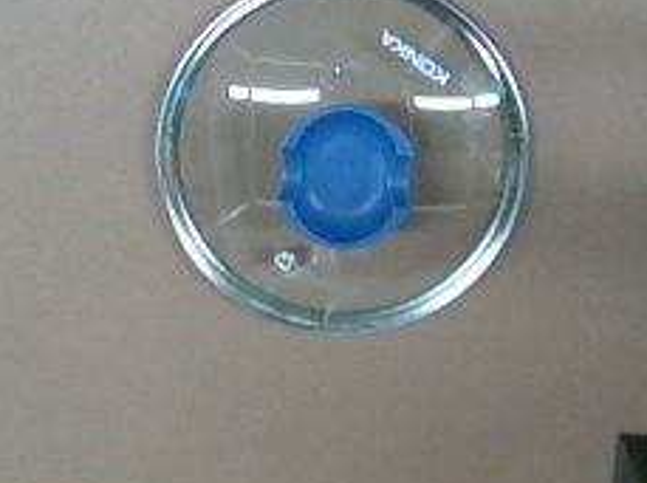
To grasp the blue knob near (x=343, y=190), what opening width is needed (millimetres)?
Answer: 53
depth of the blue knob near (x=343, y=190)
Measure in millimetres.
Answer: 459
